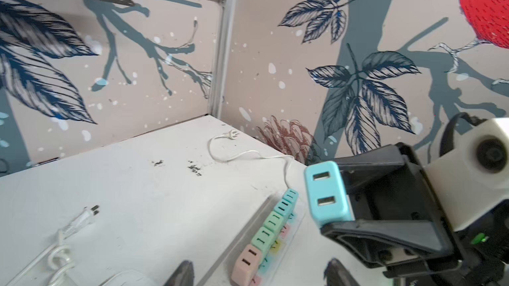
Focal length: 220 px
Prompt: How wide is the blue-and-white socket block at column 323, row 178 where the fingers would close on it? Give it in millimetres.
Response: I'd say 26 millimetres.

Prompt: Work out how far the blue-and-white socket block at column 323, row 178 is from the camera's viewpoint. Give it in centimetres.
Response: It's about 16.5 centimetres away.

